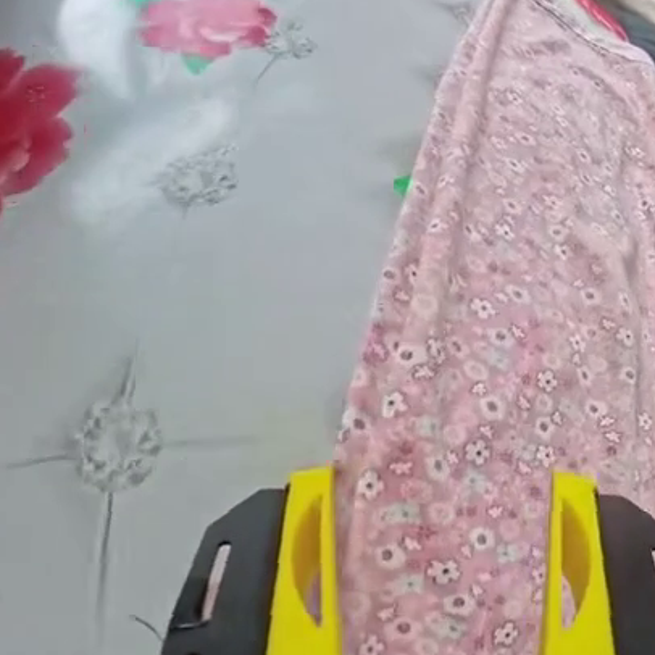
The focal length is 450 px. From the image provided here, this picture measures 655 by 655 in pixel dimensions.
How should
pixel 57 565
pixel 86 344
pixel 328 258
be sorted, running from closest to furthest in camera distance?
pixel 57 565 → pixel 86 344 → pixel 328 258

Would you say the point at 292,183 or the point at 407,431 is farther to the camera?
the point at 292,183

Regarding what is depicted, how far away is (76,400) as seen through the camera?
0.601 ft

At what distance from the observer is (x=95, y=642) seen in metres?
0.145

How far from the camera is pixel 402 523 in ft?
0.615

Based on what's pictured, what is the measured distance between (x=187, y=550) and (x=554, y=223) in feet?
1.027

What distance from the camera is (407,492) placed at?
0.193m

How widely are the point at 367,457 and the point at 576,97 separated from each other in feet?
1.409

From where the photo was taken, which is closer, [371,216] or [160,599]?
[160,599]

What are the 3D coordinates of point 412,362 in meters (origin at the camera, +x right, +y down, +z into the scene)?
(0.041, 0.016, 0.223)

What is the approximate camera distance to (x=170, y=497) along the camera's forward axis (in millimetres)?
179

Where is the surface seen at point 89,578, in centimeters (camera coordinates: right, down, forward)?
(-10.3, 9.0, 15.6)

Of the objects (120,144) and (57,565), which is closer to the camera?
(57,565)

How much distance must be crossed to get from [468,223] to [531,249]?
0.050 meters

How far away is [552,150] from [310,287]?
0.255m

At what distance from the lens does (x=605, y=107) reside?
0.418 meters

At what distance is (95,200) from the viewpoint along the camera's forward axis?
0.220 m

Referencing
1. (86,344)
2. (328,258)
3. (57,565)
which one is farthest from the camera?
(328,258)

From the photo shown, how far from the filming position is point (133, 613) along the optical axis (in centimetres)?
15.5

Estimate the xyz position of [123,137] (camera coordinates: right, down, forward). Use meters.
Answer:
(-0.112, -0.107, 0.237)

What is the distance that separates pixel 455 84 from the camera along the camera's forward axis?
339 mm

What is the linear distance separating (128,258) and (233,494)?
119mm

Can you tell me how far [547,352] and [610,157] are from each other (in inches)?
10.45
